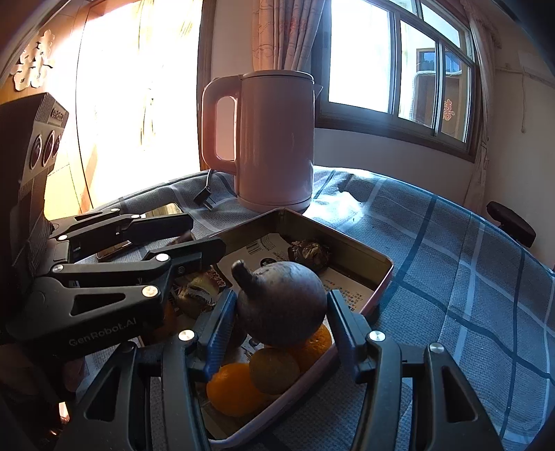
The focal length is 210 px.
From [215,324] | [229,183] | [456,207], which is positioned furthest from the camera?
[229,183]

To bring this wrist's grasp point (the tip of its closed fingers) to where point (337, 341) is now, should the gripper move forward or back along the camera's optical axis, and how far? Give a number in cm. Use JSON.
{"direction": "back", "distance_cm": 4.2}

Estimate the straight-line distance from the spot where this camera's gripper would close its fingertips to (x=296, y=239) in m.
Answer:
0.129

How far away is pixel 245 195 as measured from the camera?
0.346 m

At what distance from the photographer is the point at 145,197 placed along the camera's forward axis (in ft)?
1.067

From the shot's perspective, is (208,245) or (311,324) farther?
(208,245)

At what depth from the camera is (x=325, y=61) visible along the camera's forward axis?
2.596 ft

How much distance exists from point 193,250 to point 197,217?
21.8 cm

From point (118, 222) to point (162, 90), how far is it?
1.084 m

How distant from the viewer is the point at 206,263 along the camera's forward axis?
0.411ft

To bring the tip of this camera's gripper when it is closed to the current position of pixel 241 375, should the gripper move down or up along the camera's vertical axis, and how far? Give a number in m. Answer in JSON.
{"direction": "down", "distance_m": 0.042}

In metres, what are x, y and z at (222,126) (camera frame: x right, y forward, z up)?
(-0.252, 0.811, 0.487)

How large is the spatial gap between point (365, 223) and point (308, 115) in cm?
18.9

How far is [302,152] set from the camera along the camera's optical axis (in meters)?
0.311

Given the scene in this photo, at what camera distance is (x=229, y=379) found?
3.95 inches

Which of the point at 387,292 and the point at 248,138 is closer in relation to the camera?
the point at 387,292

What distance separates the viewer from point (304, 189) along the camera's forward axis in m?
0.341

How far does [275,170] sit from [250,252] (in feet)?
0.467

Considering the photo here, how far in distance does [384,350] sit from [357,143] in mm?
1231

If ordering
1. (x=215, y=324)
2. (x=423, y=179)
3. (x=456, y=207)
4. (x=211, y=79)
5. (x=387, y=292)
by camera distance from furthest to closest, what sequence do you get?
(x=423, y=179)
(x=211, y=79)
(x=456, y=207)
(x=387, y=292)
(x=215, y=324)

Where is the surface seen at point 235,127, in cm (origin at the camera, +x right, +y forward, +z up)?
(-7.2, 30.6, 18.0)

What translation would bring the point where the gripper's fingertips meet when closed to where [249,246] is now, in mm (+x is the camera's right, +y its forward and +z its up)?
(-35, 111, 27)

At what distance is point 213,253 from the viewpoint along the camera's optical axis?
0.423 feet

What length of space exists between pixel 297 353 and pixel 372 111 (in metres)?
1.345

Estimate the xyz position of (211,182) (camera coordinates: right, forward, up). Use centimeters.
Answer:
(-13.4, 38.8, 10.9)

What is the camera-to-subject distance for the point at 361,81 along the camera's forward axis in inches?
37.07

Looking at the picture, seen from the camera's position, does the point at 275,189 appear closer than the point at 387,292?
No
